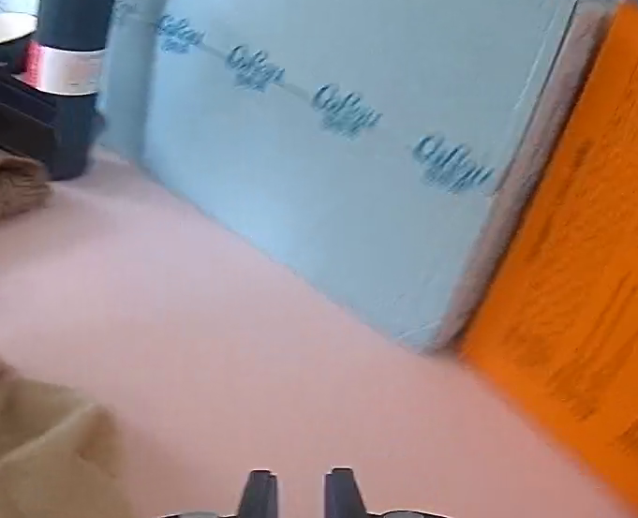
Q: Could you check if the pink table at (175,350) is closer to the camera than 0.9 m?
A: yes
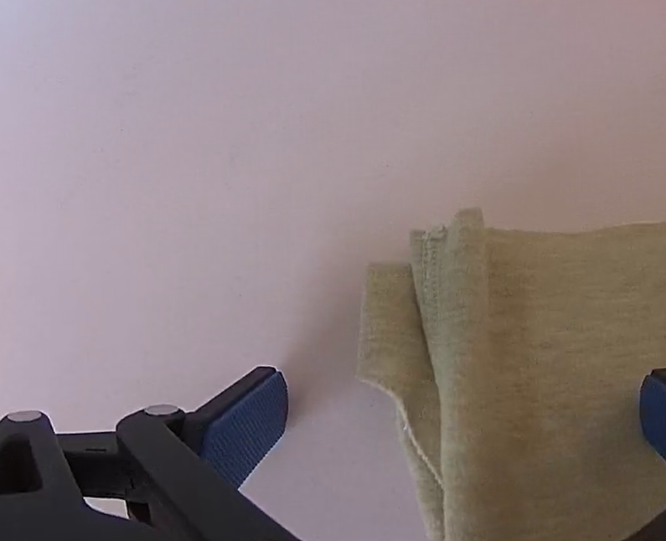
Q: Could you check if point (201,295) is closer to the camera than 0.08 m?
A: no
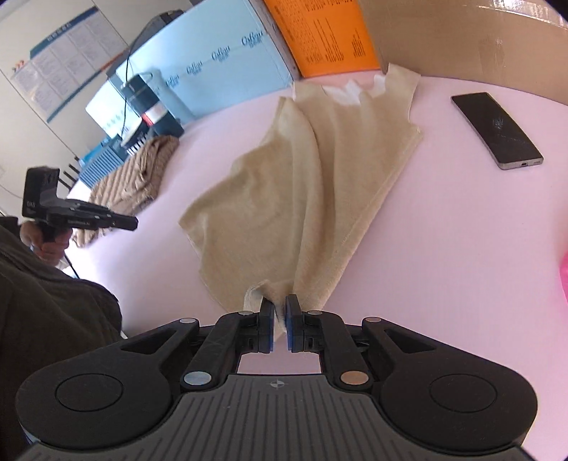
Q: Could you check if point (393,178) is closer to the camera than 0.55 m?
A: yes
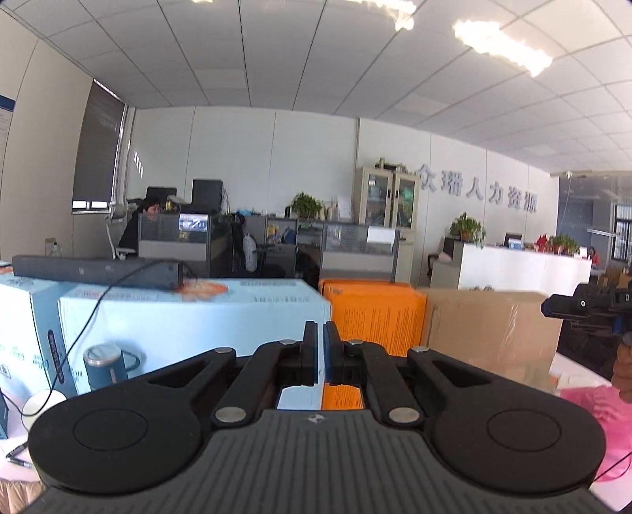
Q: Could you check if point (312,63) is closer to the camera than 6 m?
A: yes
